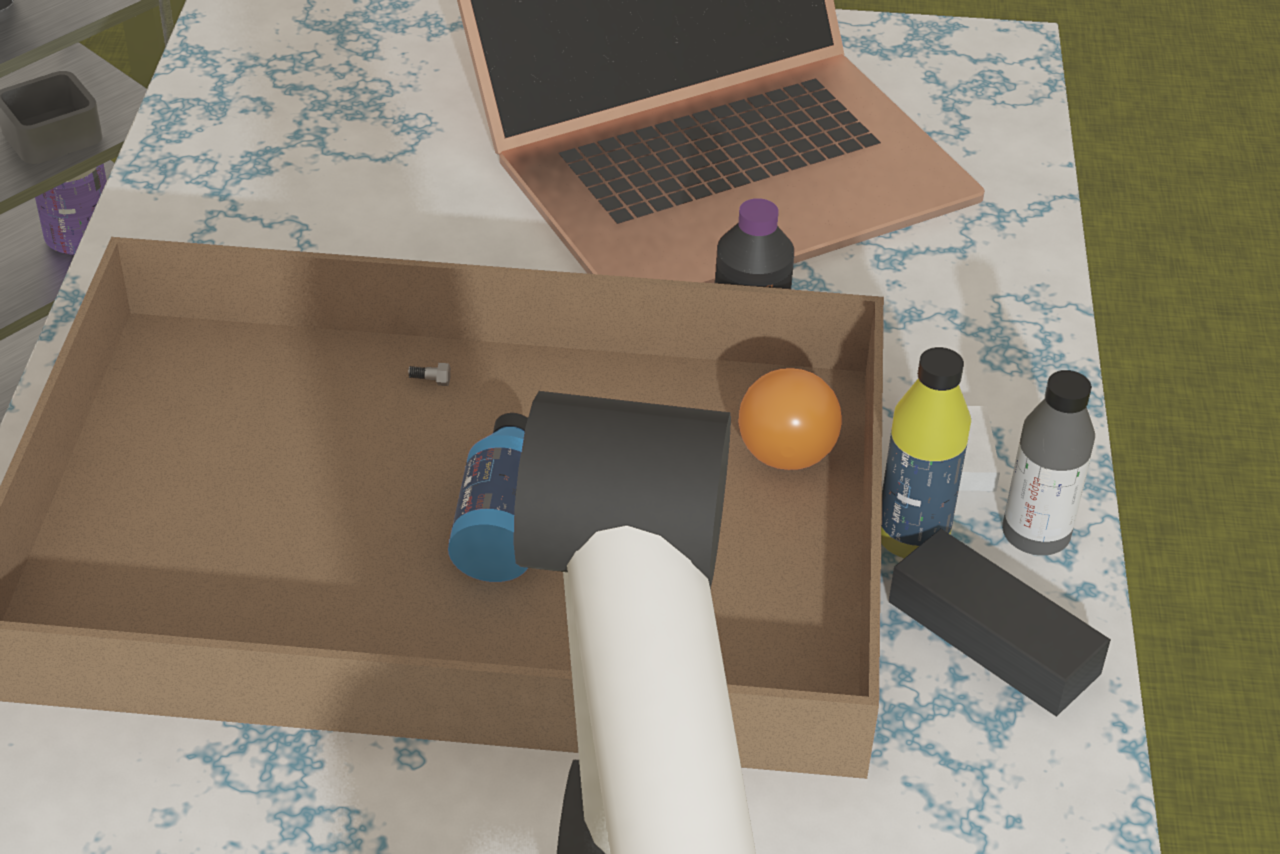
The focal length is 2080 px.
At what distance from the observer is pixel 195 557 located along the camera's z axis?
147.5 cm

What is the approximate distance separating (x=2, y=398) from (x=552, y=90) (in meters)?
1.056

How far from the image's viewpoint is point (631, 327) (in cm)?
162.7

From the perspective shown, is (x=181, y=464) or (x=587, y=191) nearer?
(x=181, y=464)

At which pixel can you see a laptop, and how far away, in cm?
(697, 128), 185.0 cm

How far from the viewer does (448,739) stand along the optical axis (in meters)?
1.365

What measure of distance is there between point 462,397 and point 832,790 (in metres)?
0.448

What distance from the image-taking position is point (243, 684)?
1345 millimetres

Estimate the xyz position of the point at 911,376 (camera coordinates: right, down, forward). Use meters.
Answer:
(0.213, -0.040, 1.638)

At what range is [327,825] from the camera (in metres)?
1.316

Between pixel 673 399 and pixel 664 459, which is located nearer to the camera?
pixel 664 459

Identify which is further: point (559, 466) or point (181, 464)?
point (181, 464)

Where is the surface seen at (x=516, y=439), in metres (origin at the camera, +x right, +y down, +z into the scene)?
(-0.088, 0.009, 1.488)

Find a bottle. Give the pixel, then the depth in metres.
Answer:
(925, 454), 1.423 metres

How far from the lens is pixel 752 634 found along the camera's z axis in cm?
143.6

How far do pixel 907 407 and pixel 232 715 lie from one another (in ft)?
1.627

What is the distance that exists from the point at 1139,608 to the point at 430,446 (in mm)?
1115

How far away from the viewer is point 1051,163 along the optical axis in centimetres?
184.7

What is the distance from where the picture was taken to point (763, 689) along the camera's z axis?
130.8 centimetres
